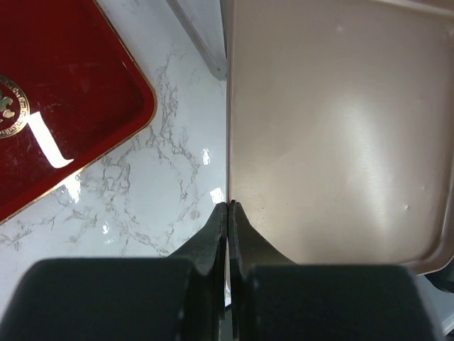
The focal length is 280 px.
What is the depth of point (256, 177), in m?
0.16
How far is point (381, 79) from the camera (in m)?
0.18
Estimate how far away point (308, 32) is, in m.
0.16
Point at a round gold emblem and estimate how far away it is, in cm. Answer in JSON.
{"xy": [15, 106], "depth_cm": 23.4}
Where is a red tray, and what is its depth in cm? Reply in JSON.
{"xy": [76, 96], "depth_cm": 25.1}
